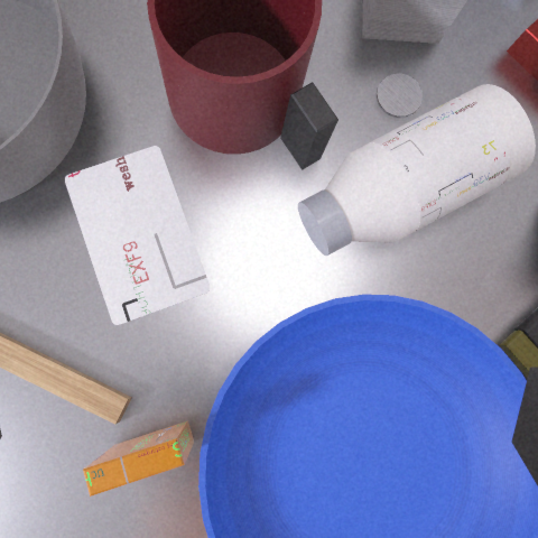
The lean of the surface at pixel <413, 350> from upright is 57 deg.
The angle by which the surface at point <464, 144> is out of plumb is 87 deg.
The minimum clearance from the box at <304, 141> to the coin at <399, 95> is 2 in.
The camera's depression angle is 80 deg.
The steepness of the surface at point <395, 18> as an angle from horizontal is 90 deg.
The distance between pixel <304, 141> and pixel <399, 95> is 3 in.
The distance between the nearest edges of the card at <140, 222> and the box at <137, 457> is 2 in.
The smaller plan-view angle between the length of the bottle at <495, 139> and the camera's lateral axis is 29 deg.
